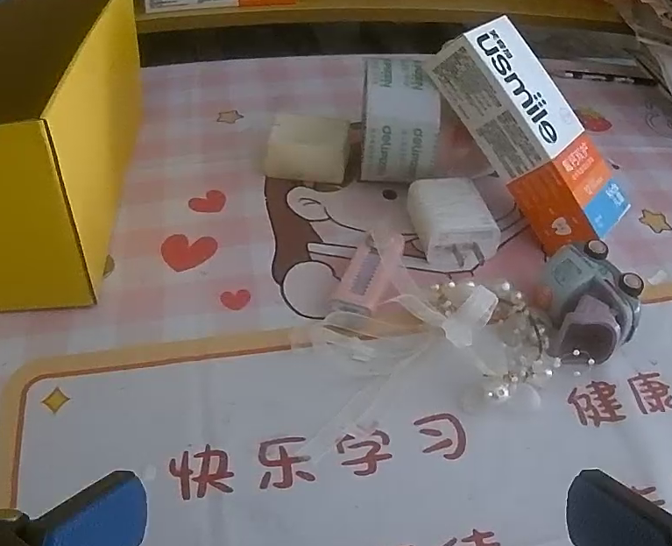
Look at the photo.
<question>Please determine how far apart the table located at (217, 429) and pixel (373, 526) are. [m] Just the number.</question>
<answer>0.086</answer>
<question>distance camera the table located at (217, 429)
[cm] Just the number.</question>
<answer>29.6</answer>
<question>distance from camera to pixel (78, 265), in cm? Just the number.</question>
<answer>32.4</answer>
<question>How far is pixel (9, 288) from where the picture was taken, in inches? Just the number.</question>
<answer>12.9</answer>
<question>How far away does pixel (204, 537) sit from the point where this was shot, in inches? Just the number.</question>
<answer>10.1</answer>
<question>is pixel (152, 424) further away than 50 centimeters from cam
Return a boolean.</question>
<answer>False</answer>
